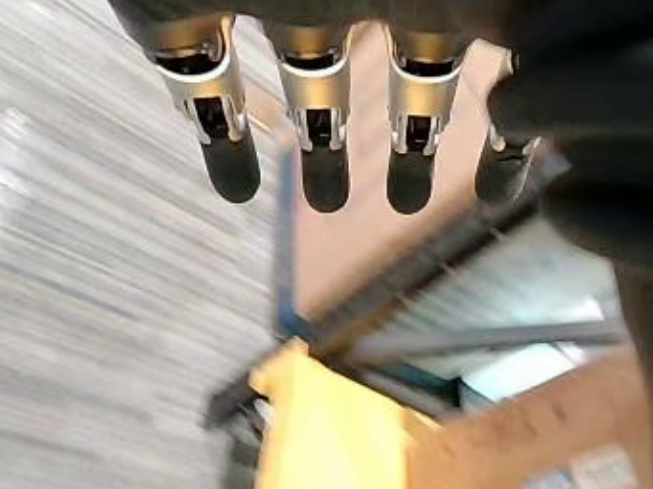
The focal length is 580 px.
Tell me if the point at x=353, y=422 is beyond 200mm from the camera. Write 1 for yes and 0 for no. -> 1
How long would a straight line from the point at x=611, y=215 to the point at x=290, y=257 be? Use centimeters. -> Estimated: 82.1cm.
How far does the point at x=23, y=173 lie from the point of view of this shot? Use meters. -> About 0.746m from the camera.
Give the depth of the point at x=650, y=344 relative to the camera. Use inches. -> Close to 2.5in.
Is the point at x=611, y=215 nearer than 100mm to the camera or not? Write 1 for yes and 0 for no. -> 1
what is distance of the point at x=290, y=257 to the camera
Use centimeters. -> 87.6cm.
